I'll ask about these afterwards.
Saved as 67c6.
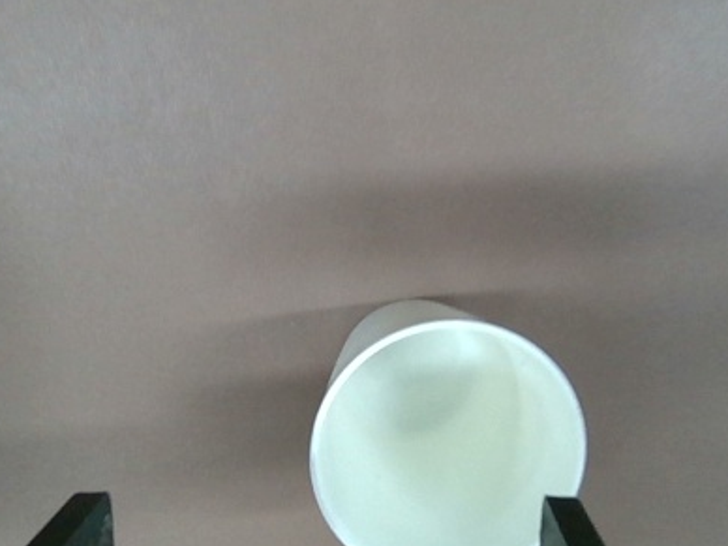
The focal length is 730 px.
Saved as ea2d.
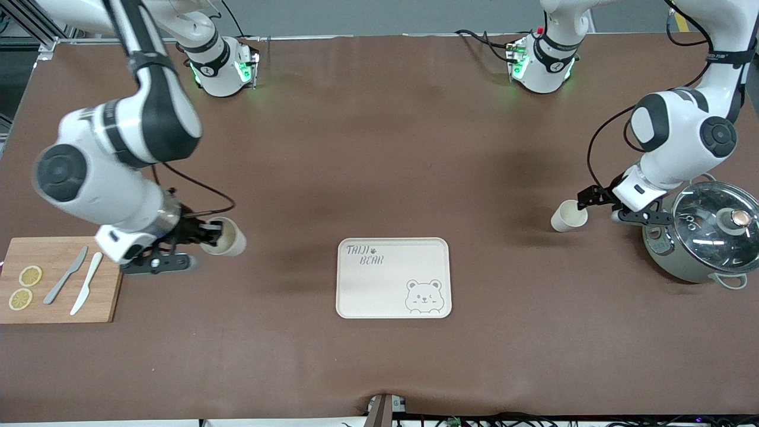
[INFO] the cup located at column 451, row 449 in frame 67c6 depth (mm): 270
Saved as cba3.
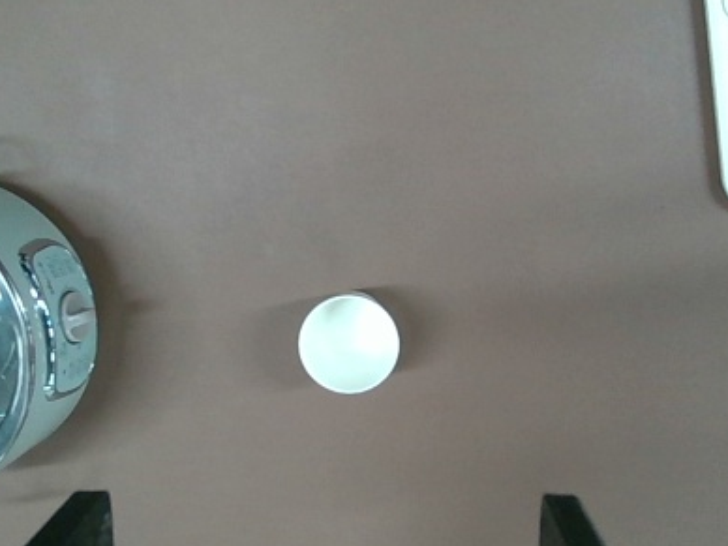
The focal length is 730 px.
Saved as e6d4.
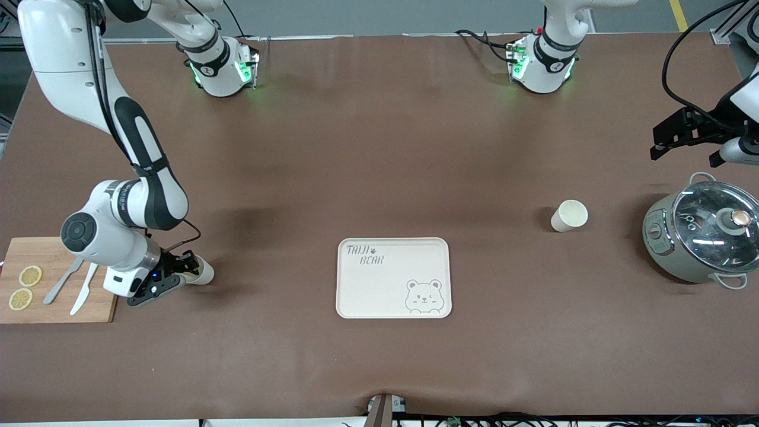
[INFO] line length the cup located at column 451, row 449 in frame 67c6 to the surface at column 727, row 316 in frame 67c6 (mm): 124
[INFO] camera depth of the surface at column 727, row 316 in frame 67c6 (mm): 288
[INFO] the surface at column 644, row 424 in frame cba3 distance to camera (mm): 651
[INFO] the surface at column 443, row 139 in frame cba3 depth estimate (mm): 620
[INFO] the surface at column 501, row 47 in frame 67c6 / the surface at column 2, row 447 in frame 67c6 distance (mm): 241
